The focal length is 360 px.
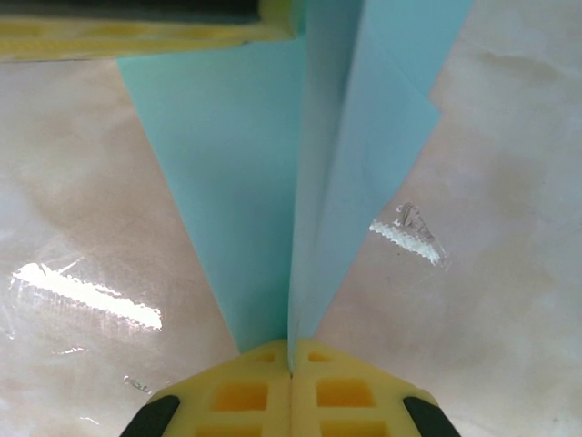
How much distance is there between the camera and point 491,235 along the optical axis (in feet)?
0.320

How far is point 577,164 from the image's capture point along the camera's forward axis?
0.096 metres

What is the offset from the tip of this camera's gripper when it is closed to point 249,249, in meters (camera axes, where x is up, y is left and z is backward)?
(0.028, 0.012, -0.001)

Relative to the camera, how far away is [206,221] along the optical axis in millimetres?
91

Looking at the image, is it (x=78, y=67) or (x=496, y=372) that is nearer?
(x=78, y=67)

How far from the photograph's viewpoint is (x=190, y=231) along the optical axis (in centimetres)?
9.1

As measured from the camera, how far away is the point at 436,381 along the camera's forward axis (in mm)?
104

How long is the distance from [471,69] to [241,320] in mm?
88

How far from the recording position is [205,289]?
0.093m

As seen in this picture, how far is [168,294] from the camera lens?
0.092m

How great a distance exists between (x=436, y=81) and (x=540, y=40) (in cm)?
2.9

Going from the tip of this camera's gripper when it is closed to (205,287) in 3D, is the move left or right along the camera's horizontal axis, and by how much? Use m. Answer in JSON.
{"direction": "left", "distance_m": 0.023}

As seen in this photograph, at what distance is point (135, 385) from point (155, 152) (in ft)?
0.203

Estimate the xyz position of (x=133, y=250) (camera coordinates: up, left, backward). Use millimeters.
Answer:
(-7, 40, -89)

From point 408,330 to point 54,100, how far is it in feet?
0.352

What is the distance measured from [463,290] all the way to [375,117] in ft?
0.176

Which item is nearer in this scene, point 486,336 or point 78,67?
point 78,67

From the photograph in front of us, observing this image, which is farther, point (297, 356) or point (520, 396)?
point (520, 396)

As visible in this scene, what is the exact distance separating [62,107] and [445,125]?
0.093 meters

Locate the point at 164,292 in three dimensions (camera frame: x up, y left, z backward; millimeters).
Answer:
(-18, 33, -92)

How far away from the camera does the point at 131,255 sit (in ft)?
0.294

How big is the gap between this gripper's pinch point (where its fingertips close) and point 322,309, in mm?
15

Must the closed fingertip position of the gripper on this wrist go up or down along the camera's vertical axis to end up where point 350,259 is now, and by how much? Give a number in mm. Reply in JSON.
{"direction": "up", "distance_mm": 26}

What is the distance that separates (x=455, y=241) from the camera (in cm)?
9.7

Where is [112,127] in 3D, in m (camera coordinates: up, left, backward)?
(0.022, 0.043, -0.084)
